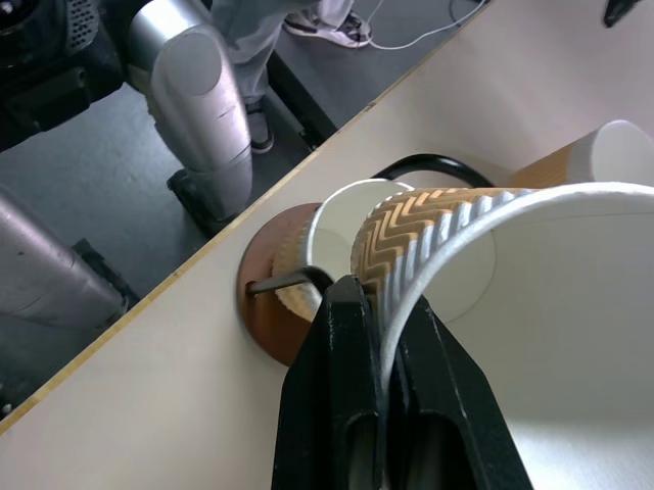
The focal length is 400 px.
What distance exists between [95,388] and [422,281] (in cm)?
21.1

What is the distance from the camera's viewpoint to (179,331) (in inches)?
9.02

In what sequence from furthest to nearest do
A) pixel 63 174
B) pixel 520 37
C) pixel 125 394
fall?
pixel 63 174, pixel 520 37, pixel 125 394

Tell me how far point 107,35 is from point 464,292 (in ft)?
0.95

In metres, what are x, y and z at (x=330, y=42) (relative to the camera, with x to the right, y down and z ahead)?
(0.026, -0.591, 1.175)

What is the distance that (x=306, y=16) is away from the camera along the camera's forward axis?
1096 millimetres

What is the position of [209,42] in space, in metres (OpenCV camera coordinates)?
(-0.083, -0.151, 0.299)

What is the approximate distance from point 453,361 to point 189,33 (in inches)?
11.81

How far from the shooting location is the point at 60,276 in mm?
392

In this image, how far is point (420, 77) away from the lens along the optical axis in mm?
311

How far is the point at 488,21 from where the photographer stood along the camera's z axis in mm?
344

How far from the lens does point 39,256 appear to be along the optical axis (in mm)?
360

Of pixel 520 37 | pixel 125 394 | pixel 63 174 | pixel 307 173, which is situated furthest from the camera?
pixel 63 174

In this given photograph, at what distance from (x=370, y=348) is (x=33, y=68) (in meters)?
0.29

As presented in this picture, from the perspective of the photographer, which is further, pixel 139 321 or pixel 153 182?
pixel 153 182

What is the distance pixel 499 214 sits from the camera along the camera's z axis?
0.209ft

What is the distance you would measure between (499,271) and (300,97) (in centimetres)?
95.2

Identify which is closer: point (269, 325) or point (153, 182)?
point (269, 325)

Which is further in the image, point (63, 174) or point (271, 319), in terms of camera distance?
point (63, 174)

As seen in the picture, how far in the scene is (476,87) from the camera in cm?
33.1

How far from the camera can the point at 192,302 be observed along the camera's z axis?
0.23 meters

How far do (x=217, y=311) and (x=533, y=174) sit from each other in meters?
0.24

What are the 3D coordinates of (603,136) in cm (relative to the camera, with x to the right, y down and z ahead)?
(17.7, -6.8, 25.1)
